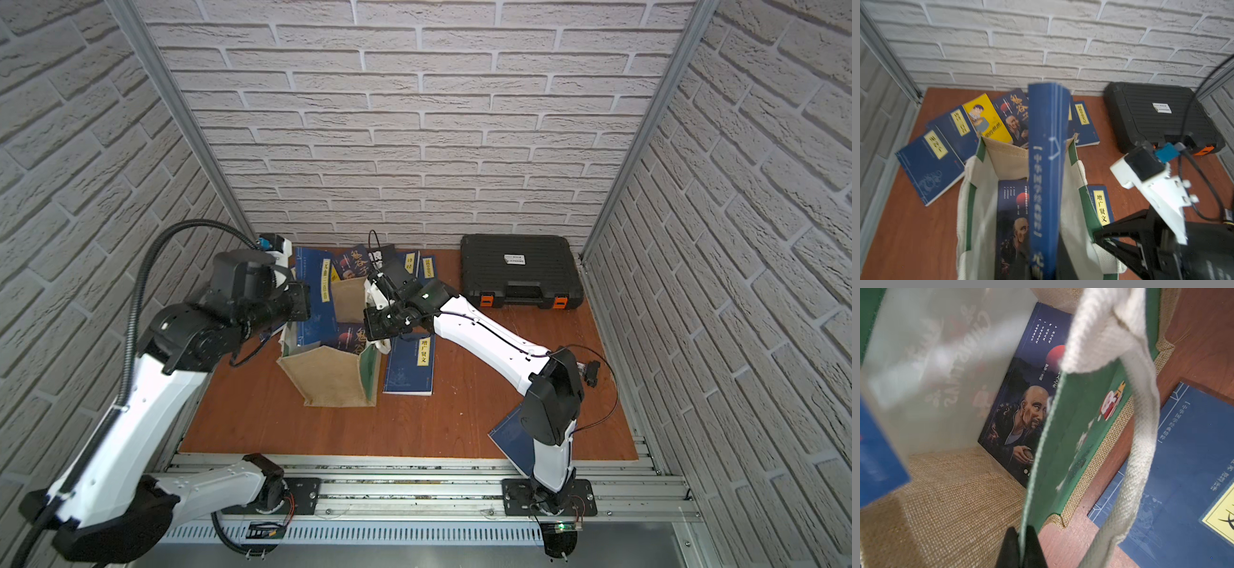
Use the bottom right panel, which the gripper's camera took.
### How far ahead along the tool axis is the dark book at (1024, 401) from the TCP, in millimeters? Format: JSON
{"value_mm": 227}

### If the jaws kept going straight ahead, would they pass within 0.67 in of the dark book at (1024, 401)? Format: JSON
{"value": false}

